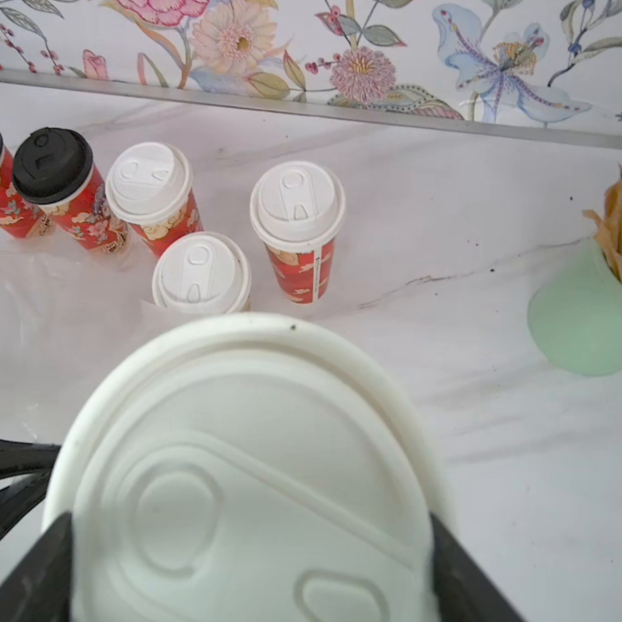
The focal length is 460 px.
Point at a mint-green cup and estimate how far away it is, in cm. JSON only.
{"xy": [597, 330], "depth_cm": 42.1}
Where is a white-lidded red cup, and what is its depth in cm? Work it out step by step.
Position in the image: (297, 200)
Endpoints: (251, 219), (334, 240)
Size in the image = sqrt((334 - 251)^2 + (240 - 219)^2) = 86 px
Real size: about 7.9 cm
Depth = focal length * real size / size in the image = 460 * 7.9 / 86 = 42.3 cm
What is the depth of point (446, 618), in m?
0.08
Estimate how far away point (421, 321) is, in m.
0.54
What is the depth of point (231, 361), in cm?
9.3
